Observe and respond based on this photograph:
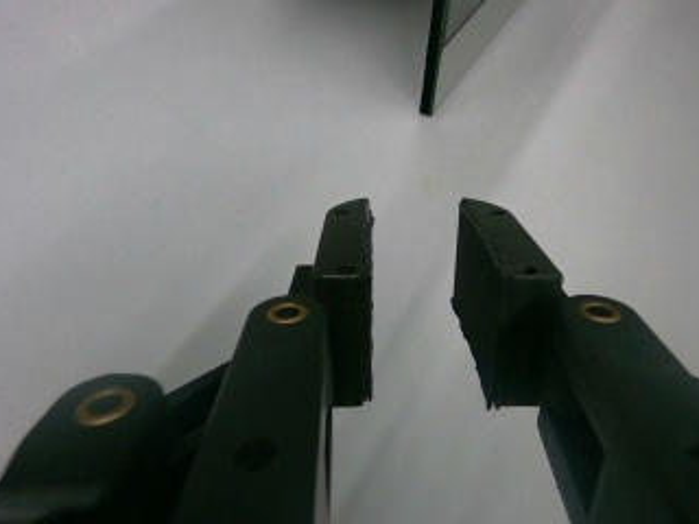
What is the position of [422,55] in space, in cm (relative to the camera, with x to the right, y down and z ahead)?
(3.1, -8.6, 19.6)

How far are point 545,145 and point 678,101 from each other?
3.44 inches

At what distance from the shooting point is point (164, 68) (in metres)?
0.17

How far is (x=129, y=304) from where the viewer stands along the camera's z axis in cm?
13.6

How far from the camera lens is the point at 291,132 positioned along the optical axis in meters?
0.17

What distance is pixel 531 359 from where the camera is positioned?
8.1 cm

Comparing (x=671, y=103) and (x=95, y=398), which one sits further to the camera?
(x=671, y=103)

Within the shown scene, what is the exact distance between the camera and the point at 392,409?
0.14 metres

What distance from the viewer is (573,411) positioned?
0.07 meters

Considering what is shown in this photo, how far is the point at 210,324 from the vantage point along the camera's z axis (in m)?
0.14

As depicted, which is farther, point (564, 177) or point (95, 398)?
point (564, 177)

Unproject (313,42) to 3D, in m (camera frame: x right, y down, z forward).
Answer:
(-0.014, -0.086, 0.188)

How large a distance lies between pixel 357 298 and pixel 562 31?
0.676 feet

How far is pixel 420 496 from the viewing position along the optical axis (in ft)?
0.42

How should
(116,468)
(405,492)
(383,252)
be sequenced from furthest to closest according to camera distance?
(383,252) > (405,492) > (116,468)

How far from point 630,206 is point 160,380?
0.589ft

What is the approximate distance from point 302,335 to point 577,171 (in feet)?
0.52

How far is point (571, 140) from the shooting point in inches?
7.54

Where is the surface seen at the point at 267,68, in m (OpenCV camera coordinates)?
(-0.030, -0.072, 0.178)

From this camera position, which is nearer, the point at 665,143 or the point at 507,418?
the point at 507,418

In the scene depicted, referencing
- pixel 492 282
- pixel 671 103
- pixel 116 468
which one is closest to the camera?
pixel 116 468

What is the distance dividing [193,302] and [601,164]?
0.17 m

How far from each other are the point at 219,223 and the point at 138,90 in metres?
0.06
